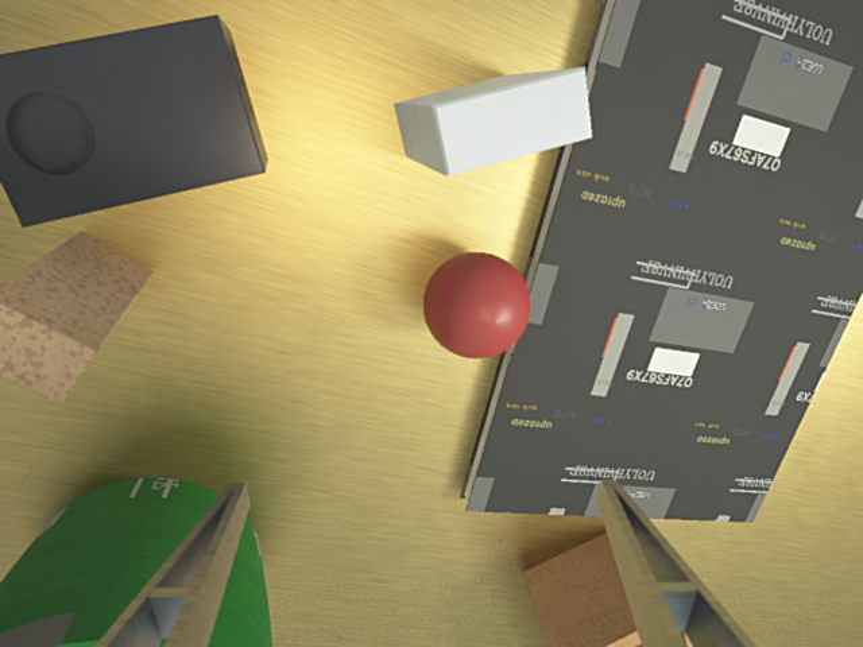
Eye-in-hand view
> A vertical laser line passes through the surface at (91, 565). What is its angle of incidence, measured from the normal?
86°
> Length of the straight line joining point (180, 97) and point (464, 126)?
0.075 metres
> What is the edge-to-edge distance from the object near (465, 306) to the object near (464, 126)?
0.036 metres
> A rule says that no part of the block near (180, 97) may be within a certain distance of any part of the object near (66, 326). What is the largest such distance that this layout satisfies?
0.009 metres
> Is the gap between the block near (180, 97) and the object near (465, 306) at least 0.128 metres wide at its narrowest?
No
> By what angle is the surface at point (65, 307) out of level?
90°
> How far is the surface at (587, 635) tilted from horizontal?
90°
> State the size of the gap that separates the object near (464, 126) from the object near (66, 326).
0.098 metres
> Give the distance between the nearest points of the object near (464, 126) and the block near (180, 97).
0.046 metres
